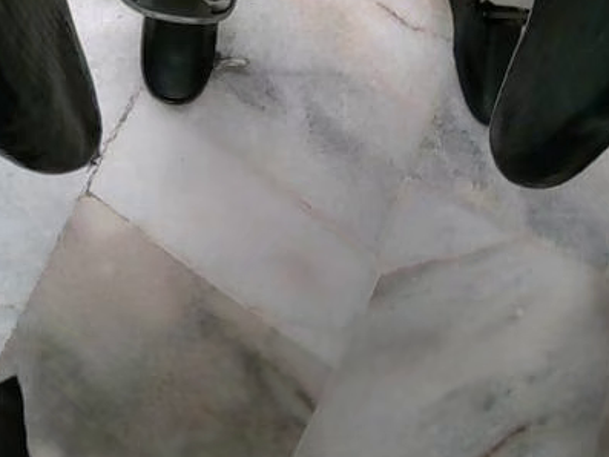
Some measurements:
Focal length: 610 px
1. What's the depth to the spot at pixel <275, 131>?
Estimated at 0.604 m.
2. How far is the spot at pixel <341, 123> from me, looking through this camera?
The camera is 0.614 m from the spot at pixel <341, 123>.
3. What depth would a depth sensor at the camera report for the spot at pixel <253, 238>?
Around 0.607 m.
4. Estimate how far from the lens the spot at pixel <563, 316> is.
The spot at pixel <563, 316> sits about 0.667 m away.
